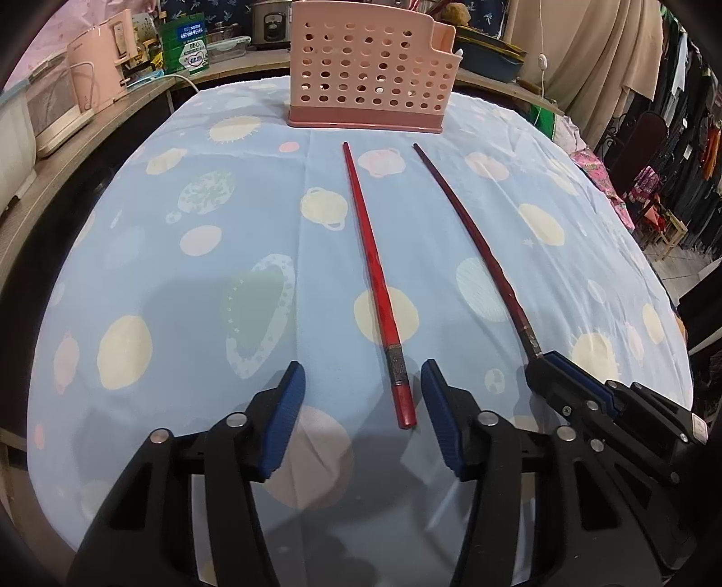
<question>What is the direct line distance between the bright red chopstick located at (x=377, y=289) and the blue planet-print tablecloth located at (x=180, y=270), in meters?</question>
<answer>0.121 m.</answer>
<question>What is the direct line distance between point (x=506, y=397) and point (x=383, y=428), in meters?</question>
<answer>0.067 m.</answer>
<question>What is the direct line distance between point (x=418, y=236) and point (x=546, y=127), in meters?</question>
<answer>0.950 m.</answer>
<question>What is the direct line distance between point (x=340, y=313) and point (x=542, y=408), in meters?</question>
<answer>0.125 m.</answer>
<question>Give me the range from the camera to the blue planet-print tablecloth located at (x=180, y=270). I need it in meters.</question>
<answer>0.145 m.</answer>
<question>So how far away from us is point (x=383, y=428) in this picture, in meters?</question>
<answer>0.113 m.</answer>
